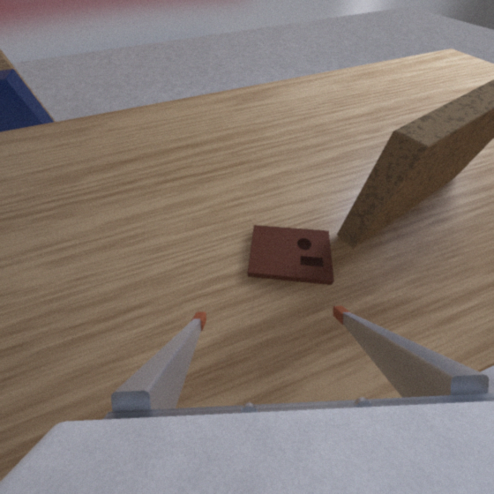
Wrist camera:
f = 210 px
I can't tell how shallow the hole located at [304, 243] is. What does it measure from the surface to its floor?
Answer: 0.8 centimetres
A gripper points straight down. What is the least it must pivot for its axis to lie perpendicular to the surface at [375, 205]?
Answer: 90°
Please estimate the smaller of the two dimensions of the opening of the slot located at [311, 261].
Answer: 1.1 centimetres
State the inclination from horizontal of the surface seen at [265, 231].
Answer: 0°
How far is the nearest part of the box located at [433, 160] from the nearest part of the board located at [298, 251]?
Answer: 1.2 centimetres
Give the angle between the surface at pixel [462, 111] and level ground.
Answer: 0°
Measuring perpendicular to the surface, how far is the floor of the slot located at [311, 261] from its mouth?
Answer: 0.9 centimetres
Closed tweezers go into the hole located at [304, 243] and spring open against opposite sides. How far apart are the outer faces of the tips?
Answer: 1.6 centimetres
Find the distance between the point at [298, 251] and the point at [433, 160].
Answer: 13.7 centimetres
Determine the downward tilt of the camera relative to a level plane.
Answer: 57°
